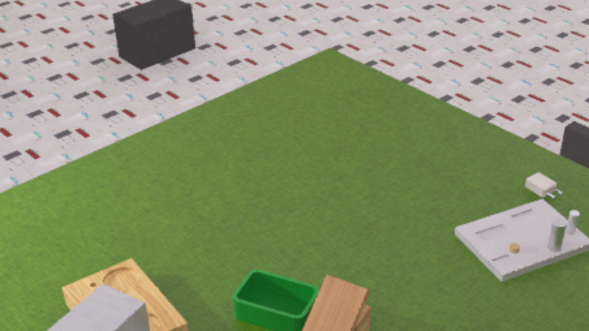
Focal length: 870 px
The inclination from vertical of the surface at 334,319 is 56°.
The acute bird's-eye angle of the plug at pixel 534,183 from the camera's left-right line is 55°.
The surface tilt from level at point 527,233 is 0°.
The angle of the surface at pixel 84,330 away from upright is 90°.
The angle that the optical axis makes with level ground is 34°.
